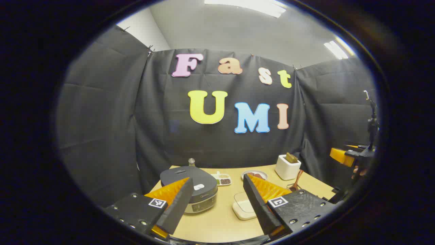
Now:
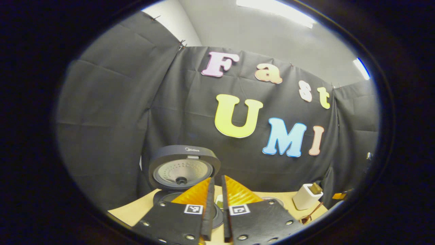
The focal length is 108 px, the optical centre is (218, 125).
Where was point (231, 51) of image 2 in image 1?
[196, 51]
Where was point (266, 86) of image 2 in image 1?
[229, 78]
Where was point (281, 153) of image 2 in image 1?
[251, 130]
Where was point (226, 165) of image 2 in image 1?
[208, 149]
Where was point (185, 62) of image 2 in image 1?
[156, 67]
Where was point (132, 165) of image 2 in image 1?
[132, 168]
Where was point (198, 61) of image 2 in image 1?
[168, 64]
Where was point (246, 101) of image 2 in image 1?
[213, 93]
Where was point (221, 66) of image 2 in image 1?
[188, 66]
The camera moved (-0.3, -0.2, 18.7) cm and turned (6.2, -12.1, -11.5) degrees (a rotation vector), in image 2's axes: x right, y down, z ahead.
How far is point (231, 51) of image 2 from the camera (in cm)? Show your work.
Match in image 1: (196, 51)
Lens distortion: too large to triangulate
Depth by eye ≈ 93.0 cm
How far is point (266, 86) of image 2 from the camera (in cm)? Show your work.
Match in image 1: (229, 78)
Lens distortion: too large to triangulate
Depth by eye ≈ 84.3 cm
